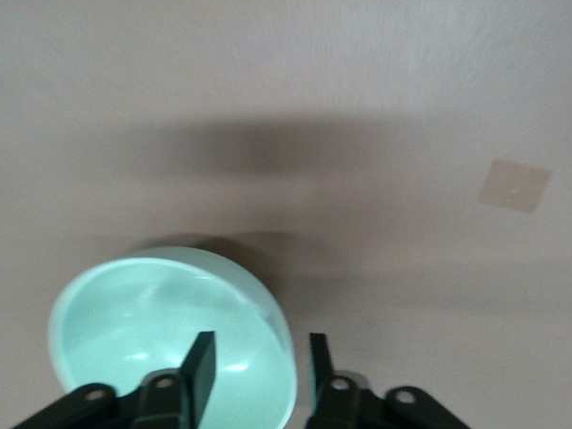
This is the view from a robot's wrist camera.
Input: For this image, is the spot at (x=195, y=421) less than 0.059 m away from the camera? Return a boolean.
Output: False
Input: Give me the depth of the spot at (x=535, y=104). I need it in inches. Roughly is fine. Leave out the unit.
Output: 7
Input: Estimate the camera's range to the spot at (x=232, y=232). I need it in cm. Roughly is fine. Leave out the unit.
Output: 22
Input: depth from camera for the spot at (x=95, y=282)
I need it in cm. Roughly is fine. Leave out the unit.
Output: 20
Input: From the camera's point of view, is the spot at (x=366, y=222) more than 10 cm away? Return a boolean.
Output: True
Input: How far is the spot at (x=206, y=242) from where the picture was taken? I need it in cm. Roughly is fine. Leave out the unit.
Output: 22
